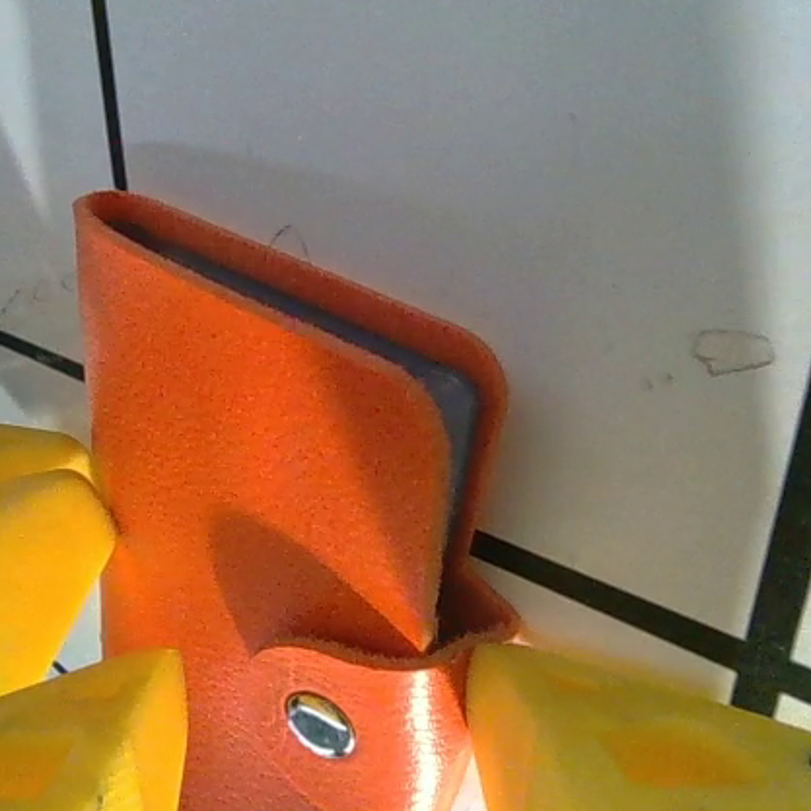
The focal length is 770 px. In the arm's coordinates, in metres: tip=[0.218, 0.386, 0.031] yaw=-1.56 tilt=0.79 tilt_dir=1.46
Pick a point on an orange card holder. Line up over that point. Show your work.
Orange card holder: pixel (296, 426)
Where the gripper would land: (327, 684)
Error right in the picture ~ -0.006 m
Error up in the picture ~ 0.032 m
Picture right, in the arm's axes = (cos(yaw), sin(yaw)) = (cos(-1.56), sin(-1.56)) = (0.011, -1.000)
Picture up, in the arm's axes = (-sin(yaw), cos(yaw)) = (1.000, 0.011)
Move = error right * picture right + error up * picture up = -0.006 * (0.011, -1.000) + 0.032 * (1.000, 0.011) = (0.032, 0.006) m
Target = tip + move = (0.218, 0.386) + (0.032, 0.006) = (0.250, 0.392) m
Distance to move = sqrt(0.032**2 + 0.006**2) = 0.033 m
Lined up to begin with (within 0.02 m)? 0.033 >= 0.02, so no
